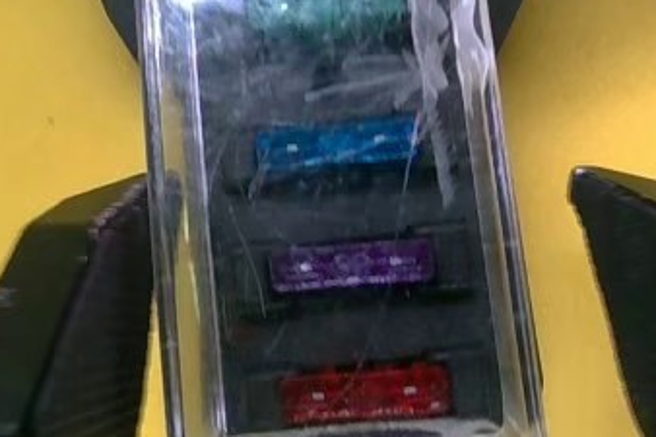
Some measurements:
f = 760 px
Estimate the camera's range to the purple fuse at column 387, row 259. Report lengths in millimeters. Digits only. 85
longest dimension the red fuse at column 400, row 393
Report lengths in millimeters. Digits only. 19
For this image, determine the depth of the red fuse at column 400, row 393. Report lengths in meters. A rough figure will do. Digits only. 0.08
